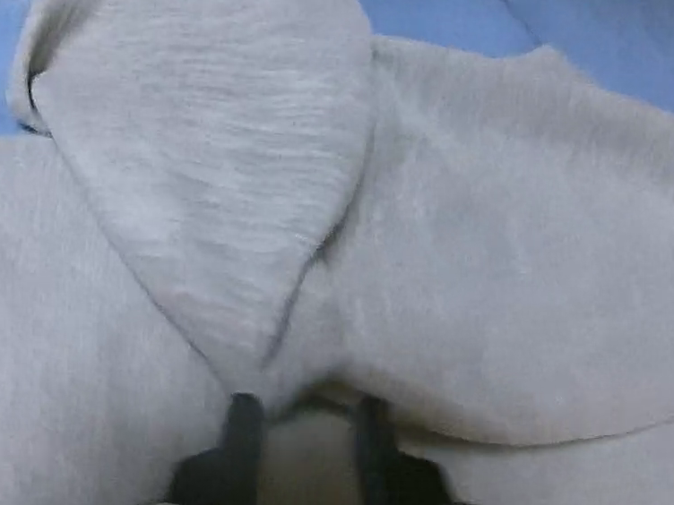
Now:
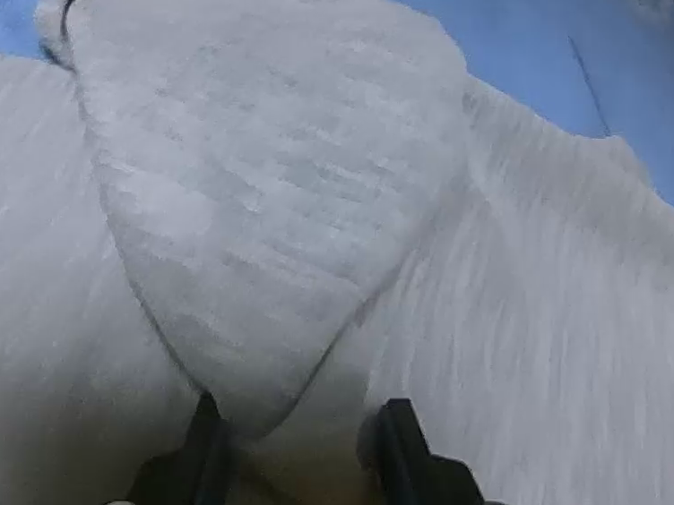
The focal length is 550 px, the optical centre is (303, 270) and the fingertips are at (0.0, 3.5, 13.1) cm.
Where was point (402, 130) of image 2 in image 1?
[322, 100]
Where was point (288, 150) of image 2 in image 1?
[232, 147]
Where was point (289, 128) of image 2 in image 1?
[229, 129]
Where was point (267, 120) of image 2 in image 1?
[211, 128]
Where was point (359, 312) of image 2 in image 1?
[320, 256]
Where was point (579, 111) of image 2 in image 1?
[505, 35]
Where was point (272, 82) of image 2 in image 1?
[208, 97]
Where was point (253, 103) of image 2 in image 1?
[196, 118]
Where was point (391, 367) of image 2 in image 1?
[371, 295]
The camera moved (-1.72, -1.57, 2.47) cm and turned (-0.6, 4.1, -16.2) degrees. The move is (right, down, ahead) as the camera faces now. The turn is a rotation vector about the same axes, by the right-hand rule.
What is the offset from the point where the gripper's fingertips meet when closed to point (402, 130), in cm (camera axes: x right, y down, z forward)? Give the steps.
Same point in image 1: (322, 100)
Lens distortion: small
Without the rotation = (322, 100) rotated by (0.6, -4.1, 16.2) degrees = (331, 101)
Shift in x = 331 - 402 = -71 px
Pixels from centre = 331 - 303 = 28 px
Depth = (focal length * move right - pixels from centre * move ahead) / shift = (550 * (-1.72) - 28 * 2.47) / (-71) = (-946 - 69.16) / (-71) = -1015.16 / (-71) = 14.3 cm
Right of the camera ~ 2.7 cm
Down from the camera ~ -3.8 cm
From the fingertips = (right, down, depth) - fingertips = (2.7, -3.8, 14.3) - (0.0, 3.5, 13.1) = (2.7, -7.3, 1.2) cm
Would the fingertips close on that exact spot? no
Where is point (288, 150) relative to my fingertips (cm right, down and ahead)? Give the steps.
Same point in image 1: (232, 147)
Lens distortion: small
Without the rotation = (232, 147) rotated by (0.6, -4.1, 16.2) degrees = (230, 119)
Shift in x = 230 - 288 = -58 px
Pixels from centre = 230 - 303 = -73 px
Depth = (focal length * move right - pixels from centre * move ahead) / shift = (550 * (-1.72) - (-73) * 2.47) / (-58) = (-946 - (-180.31)) / (-58) = -765.69 / (-58) = 13.2 cm
Right of the camera = (x - centre x) * depth / focal length = (288 - 303) * 13.2 / 550 = -0.4 cm
Down from the camera = (y - centre y) * depth / focal length = (150 - 270) * 13.2 / 550 = -2.9 cm
From the fingertips = (right, down, depth) - fingertips = (-0.4, -2.9, 13.2) - (0.0, 3.5, 13.1) = (-0.4, -6.4, 0.1) cm
Would the fingertips close on that exact spot? no
